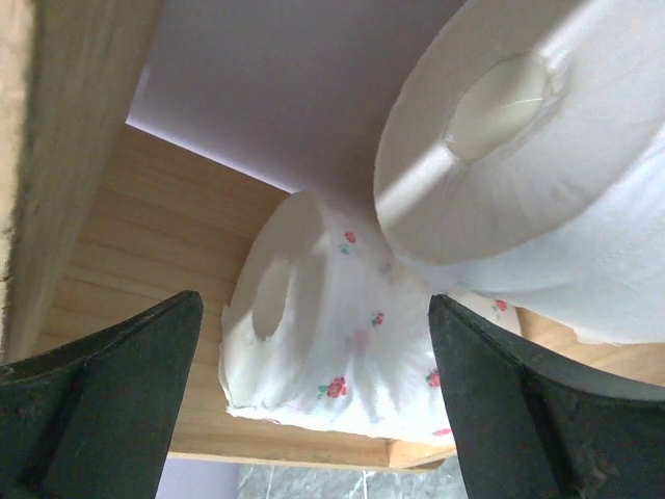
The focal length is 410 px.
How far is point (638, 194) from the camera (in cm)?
8.7
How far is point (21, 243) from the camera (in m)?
0.072
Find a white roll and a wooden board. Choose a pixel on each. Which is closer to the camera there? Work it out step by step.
White roll: pixel (326, 343), depth ≈ 14.7 cm
Wooden board: pixel (49, 125), depth ≈ 6.2 cm
Comparison: 6.2 < 14.7
Closer: wooden board
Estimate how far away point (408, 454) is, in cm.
24.1
